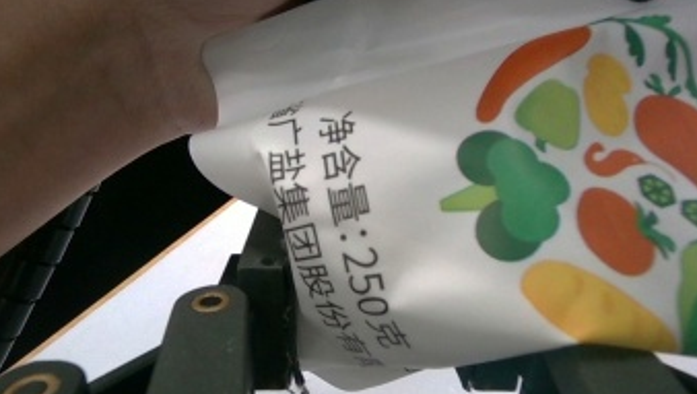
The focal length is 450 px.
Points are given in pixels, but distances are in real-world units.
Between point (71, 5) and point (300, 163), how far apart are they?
85 mm

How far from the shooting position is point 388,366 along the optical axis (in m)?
0.078

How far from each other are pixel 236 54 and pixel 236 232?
13.82 inches

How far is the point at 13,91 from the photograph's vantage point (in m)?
0.113

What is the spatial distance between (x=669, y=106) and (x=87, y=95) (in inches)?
5.35

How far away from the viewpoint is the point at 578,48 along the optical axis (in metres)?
0.076

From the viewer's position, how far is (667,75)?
7.6 centimetres

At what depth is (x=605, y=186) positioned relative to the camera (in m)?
0.071

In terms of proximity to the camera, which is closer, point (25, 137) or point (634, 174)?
point (634, 174)

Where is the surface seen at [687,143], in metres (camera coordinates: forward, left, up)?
(0.074, -0.054, 0.009)

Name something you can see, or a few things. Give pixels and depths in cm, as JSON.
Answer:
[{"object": "forearm", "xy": [46, 100], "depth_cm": 11.8}, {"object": "bag", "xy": [469, 192], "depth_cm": 7.1}]

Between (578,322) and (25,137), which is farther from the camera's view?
(25,137)

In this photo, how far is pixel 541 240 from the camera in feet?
0.226

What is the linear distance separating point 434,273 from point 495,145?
0.022 meters

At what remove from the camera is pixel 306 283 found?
0.245 ft

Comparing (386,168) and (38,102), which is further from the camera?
(38,102)

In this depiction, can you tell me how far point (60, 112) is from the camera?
0.122m

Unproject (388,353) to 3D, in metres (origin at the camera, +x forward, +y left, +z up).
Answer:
(0.075, -0.007, -0.026)
